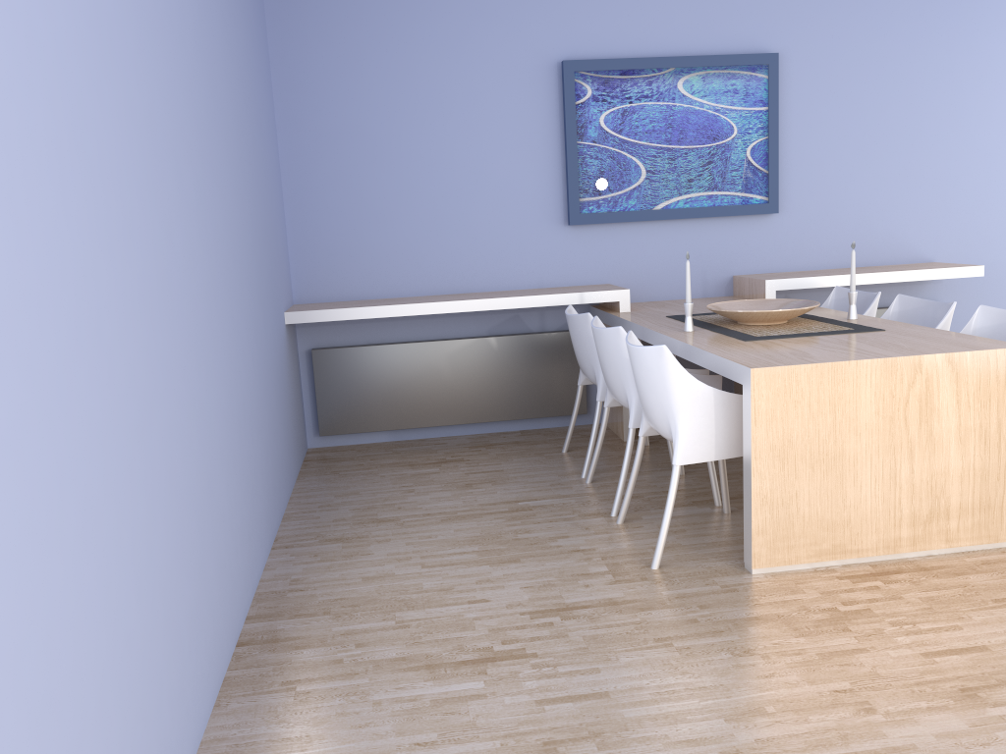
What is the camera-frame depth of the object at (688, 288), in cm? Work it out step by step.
Edge pixels: (688, 253), (688, 332)
Actual size parallel to the image plane: about 34.2 cm
Apparent size = 332 - 253 = 79 px
Focal length: about 870 px
Distance = focal length * actual size / apparent size = 870 * 34.2 / 79 = 376.6 cm
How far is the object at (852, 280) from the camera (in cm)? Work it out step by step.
Edge pixels: (852, 242), (852, 319)
Actual size parallel to the image plane: about 34.4 cm
Apparent size = 319 - 242 = 77 px
Distance = focal length * actual size / apparent size = 870 * 34.4 / 77 = 388.7 cm
